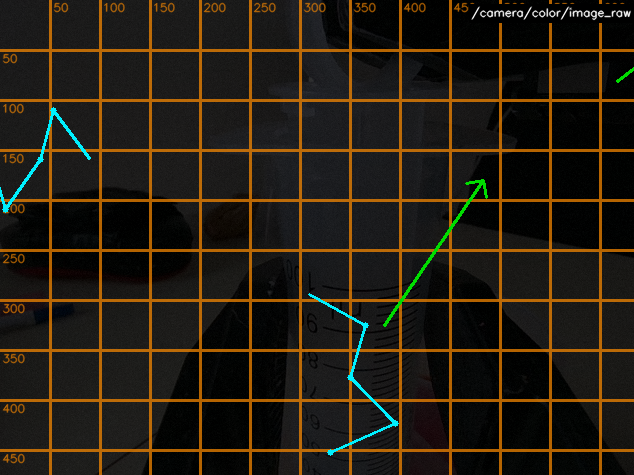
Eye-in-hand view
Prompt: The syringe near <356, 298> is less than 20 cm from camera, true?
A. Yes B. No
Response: A. Yes

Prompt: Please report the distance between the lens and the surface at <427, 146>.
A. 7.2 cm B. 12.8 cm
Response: A. 7.2 cm

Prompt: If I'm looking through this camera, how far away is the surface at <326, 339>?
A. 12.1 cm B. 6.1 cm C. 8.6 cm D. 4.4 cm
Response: C. 8.6 cm

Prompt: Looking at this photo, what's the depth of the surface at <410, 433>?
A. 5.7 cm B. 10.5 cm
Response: B. 10.5 cm

